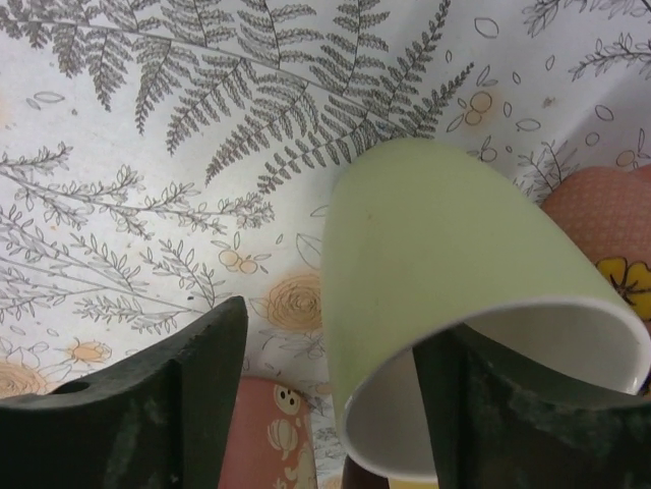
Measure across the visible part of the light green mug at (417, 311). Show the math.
Actual span ≈ 7.1 cm
Edge pixels: (326, 354), (571, 240)
Span in the image = √((571 − 326)² + (354 − 240)²) = 270 px
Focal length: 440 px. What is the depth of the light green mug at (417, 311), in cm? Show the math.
Depth = focal length × actual span ÷ span in the image = 440 × 7.1 ÷ 270 = 11.6 cm
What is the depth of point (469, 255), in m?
0.103
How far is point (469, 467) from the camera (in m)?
0.088
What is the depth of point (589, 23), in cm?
15.5
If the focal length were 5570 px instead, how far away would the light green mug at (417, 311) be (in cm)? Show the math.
Depth = focal length × actual span ÷ span in the image = 5570 × 7.1 ÷ 270 = 146.5 cm
